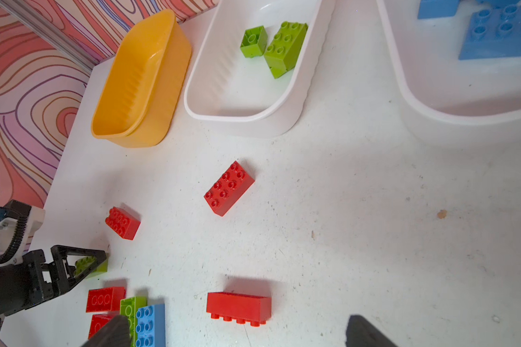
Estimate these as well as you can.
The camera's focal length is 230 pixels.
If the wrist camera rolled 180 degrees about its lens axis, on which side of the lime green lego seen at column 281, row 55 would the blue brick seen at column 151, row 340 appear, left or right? right
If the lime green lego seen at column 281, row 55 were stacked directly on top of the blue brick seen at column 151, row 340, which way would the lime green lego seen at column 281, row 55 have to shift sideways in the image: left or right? left
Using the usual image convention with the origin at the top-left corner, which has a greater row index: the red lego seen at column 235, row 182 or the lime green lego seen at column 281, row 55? the red lego
